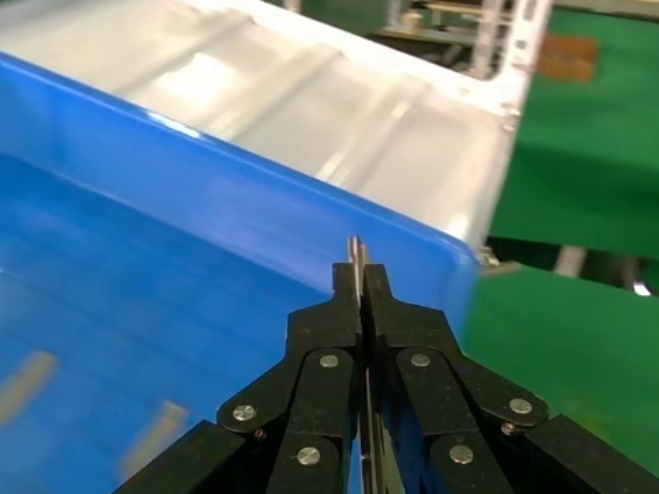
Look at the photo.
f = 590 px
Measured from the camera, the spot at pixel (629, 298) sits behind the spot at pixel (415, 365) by 72.4 cm.
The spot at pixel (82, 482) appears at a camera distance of 25.0 cm.
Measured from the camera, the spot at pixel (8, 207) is 37.4 cm away.
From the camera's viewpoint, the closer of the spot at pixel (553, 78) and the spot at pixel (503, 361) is the spot at pixel (503, 361).
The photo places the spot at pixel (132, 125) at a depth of 36.2 cm.
